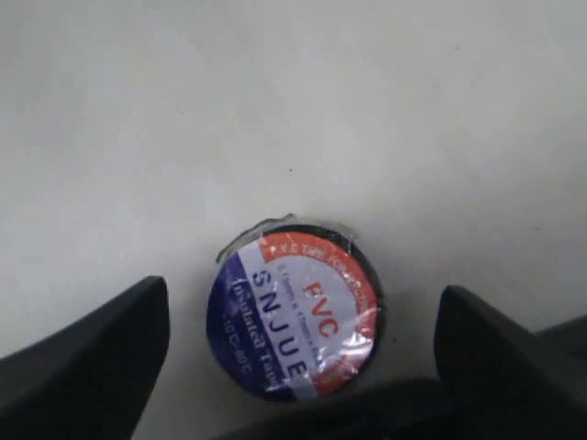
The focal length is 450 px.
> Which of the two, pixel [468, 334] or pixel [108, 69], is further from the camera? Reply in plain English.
The farther one is pixel [108, 69].
